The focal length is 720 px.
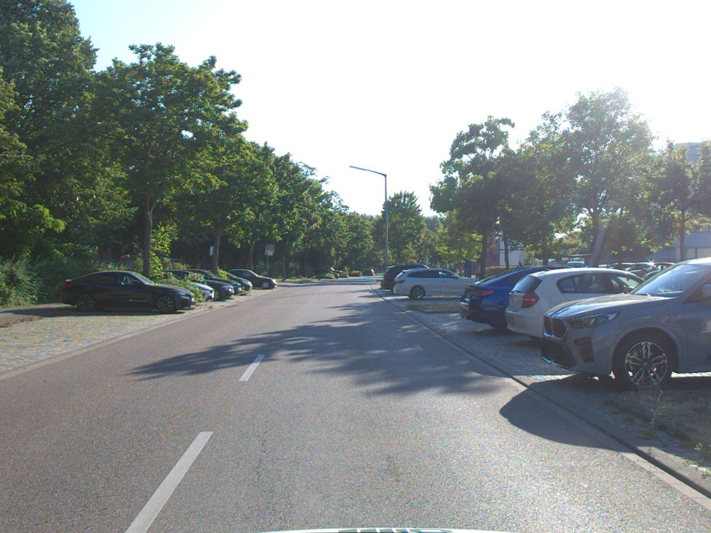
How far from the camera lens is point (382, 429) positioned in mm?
6863

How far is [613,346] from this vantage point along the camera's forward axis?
861 centimetres

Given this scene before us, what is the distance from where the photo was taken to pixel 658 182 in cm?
2168

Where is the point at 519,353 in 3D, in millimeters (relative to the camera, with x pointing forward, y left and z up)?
(12816, -2926, -1478)

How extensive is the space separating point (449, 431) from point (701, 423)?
7.64 feet

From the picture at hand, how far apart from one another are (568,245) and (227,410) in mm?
47063

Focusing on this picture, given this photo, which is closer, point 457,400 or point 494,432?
point 494,432

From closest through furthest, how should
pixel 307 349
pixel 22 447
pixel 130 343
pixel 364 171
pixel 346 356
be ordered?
pixel 22 447 < pixel 346 356 < pixel 307 349 < pixel 130 343 < pixel 364 171

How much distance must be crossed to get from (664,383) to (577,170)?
64.0 feet

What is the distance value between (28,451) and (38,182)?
2784 centimetres

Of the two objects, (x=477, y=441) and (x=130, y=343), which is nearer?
(x=477, y=441)

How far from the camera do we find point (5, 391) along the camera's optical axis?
31.7 feet

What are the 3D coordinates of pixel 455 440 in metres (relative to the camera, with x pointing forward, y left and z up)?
(6.47, -0.90, -1.50)

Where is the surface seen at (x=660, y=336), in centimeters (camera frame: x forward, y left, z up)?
(779, -331, -72)

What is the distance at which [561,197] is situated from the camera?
2848 cm

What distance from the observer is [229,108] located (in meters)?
30.6

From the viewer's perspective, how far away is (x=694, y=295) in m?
8.79

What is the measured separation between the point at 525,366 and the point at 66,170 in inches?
1056

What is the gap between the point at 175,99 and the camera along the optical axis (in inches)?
1058

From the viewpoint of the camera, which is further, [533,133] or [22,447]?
[533,133]

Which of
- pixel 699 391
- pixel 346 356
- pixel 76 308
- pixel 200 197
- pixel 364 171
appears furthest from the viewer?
pixel 364 171

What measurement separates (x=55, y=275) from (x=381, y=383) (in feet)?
84.6

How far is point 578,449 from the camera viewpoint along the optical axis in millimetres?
6142
